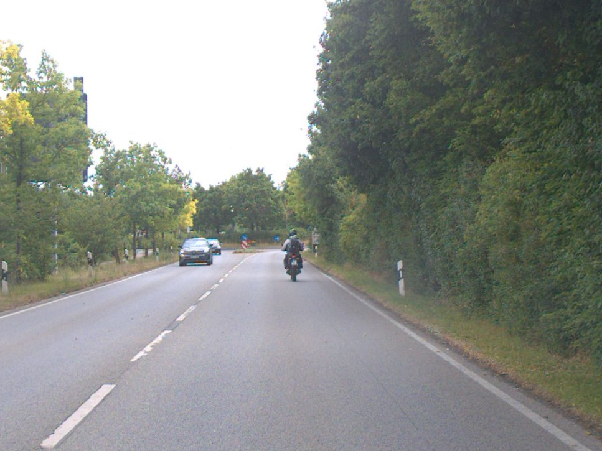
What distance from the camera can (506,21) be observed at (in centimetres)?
1131

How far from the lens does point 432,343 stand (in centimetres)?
1468

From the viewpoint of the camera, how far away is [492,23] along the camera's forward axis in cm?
1104

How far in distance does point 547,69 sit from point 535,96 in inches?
14.3

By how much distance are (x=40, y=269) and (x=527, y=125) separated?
72.4 feet

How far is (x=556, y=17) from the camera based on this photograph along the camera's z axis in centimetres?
1055

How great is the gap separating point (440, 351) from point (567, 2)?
208 inches

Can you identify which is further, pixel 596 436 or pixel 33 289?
pixel 33 289

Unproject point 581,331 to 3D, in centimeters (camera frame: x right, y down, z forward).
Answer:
(350, 127, 1261)

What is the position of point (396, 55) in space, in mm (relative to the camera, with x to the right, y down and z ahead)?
(1971, -3364, 20899)

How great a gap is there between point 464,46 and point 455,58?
2584 mm

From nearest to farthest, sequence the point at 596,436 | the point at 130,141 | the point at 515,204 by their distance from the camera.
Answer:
the point at 596,436 → the point at 515,204 → the point at 130,141

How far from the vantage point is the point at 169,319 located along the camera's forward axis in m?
18.4

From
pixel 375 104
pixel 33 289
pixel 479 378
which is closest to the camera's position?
pixel 479 378

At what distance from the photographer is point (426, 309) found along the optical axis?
20994mm

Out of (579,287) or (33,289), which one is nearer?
(579,287)

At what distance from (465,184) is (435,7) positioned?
7.97 meters

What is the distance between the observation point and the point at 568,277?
12.8m

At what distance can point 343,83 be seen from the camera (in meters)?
25.1

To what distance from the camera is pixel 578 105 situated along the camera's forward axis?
10.9 metres

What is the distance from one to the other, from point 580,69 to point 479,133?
8.17 meters

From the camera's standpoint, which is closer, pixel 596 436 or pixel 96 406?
pixel 596 436

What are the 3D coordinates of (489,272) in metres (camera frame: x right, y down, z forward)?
(3.32, 0.80, 17.84)
